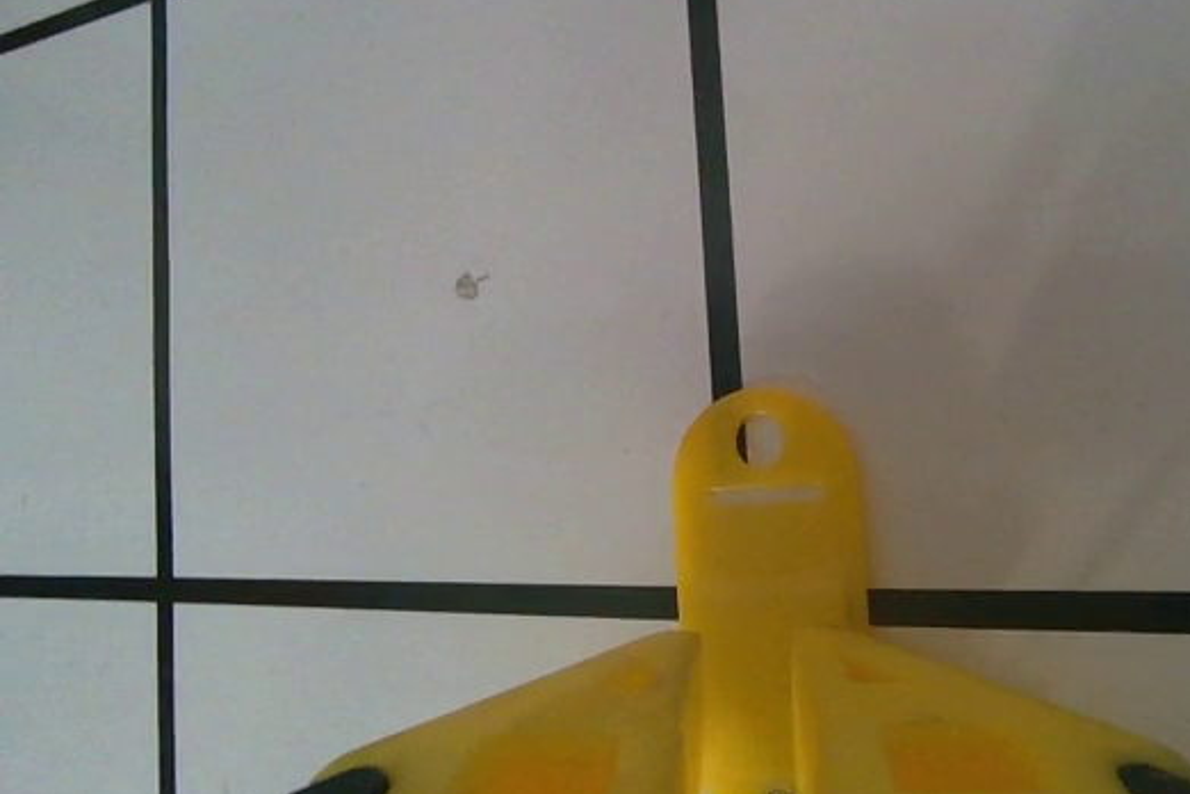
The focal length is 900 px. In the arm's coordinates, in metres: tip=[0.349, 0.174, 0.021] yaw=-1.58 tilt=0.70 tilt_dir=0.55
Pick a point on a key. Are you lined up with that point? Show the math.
Key: pixel (769, 516)
Going straight down, the gripper lands at: (768, 663)
Gap right in the image ≈ 0.000 m
Gap up in the image ≈ 0.016 m
Image right, in the arm's axes = (cos(yaw), sin(yaw)) = (cos(-1.58), sin(-1.58)) = (-0.009, -1.000)
Image up, in the arm's axes = (-sin(yaw), cos(yaw)) = (1.000, -0.009)
Move = gap right × image right + gap up × image up = 0.000 × (-0.009, -1.000) + 0.016 × (1.000, -0.009) = (0.016, 0.000) m
Target = tip + move = (0.349, 0.174) + (0.016, 0.000) = (0.365, 0.174) m
Distance to move = √(0.016² + 0.000²) = 0.016 m
Lined up (within 0.02 m)? 0.016 < 0.02, so yes
